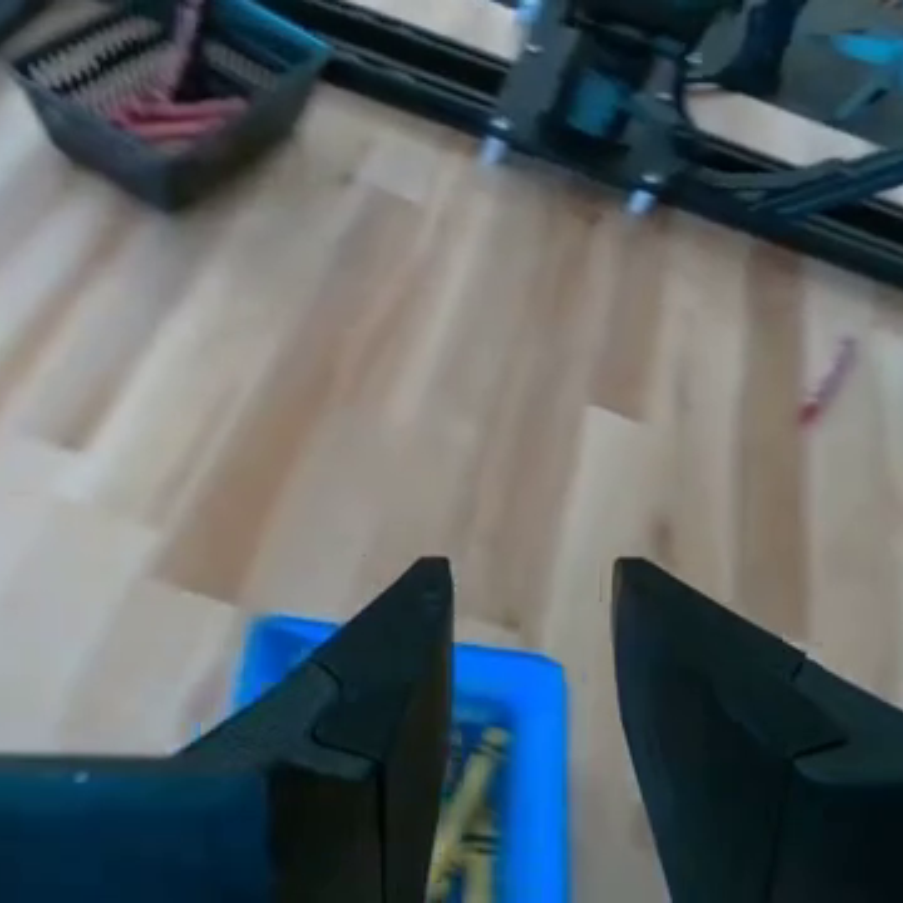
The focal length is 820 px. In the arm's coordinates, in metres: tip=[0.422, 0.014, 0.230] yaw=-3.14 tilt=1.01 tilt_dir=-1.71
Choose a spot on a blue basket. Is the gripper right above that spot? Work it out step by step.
Blue basket: pixel (507, 681)
Going straight down, the gripper lands at: (355, 897)
Gap right in the image: about 0.046 m
Gap up in the image: about 0.066 m
Image right, in the arm's axes = (cos(yaw), sin(yaw)) = (cos(-3.14), sin(-3.14)) = (-1.000, -0.002)
Image up, in the arm's axes = (-sin(yaw), cos(yaw)) = (0.002, -1.000)
Move = gap right * image right + gap up * image up = 0.046 * (-1.000, -0.002) + 0.066 * (0.002, -1.000) = (-0.046, -0.066) m
Target = tip + move = (0.422, 0.014) + (-0.046, -0.066) = (0.376, -0.052) m
Length of the move = sqrt((-0.046)^2 + (-0.066)^2) = 0.080 m
Lined up (within 0.02 m)? 0.080 >= 0.02, so no
